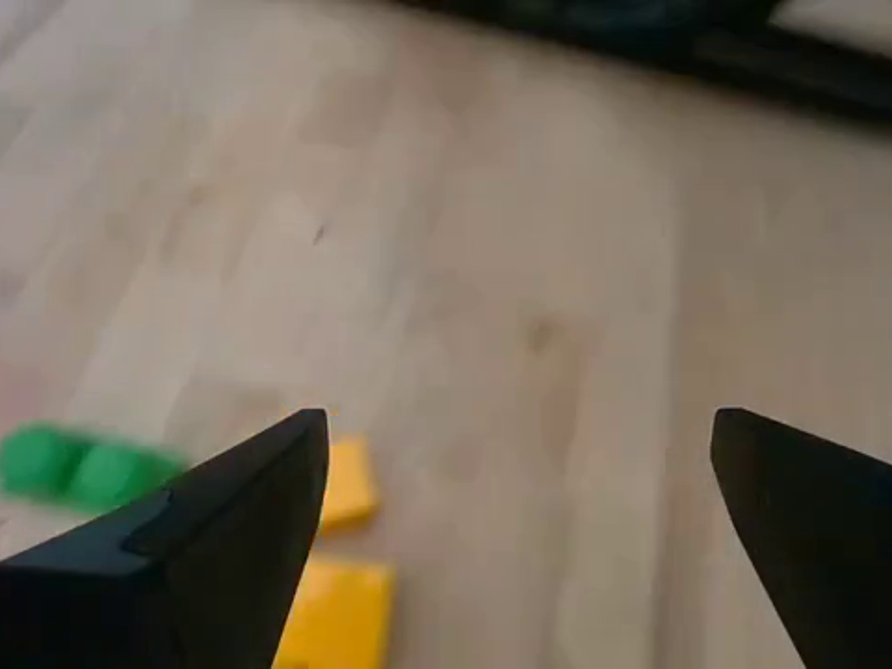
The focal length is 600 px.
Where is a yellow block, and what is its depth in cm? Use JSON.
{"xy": [352, 498], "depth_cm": 25.0}
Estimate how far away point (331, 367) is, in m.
0.30
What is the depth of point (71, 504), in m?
0.23
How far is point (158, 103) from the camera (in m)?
0.35
